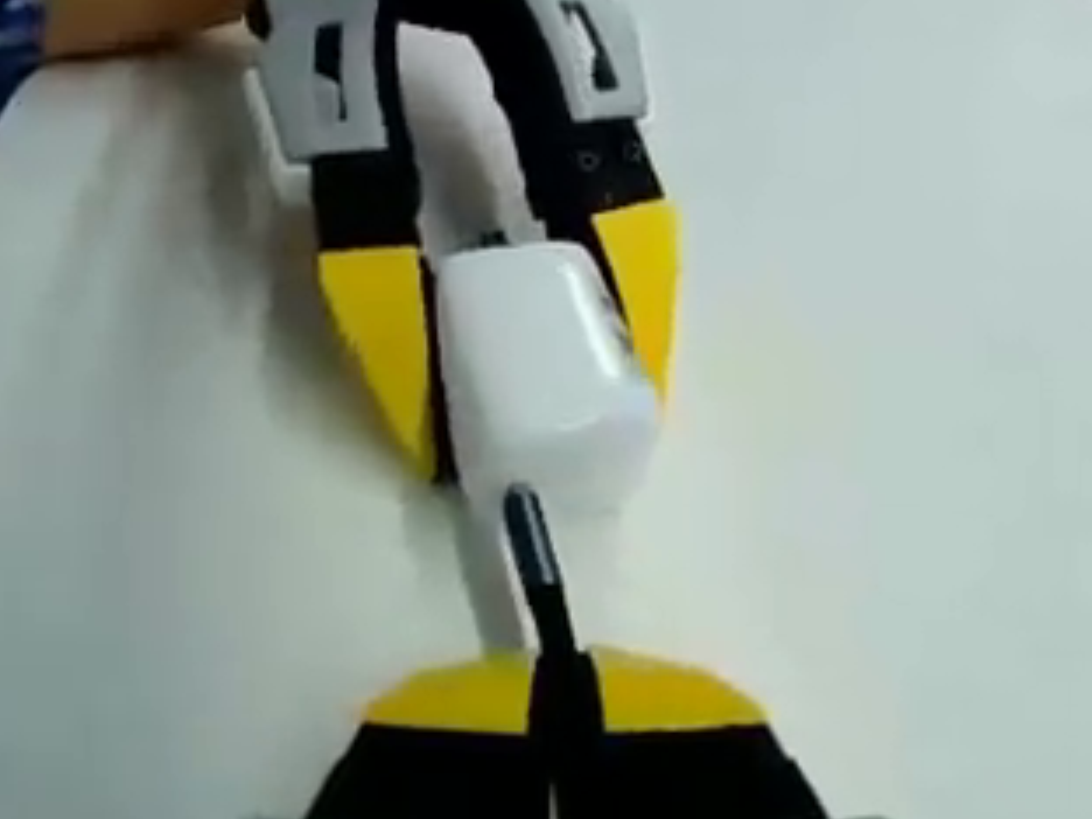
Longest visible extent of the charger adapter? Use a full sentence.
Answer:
The length of the charger adapter is about 5.3cm.
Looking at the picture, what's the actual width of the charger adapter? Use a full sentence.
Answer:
The charger adapter is approximately 3.7cm in width.
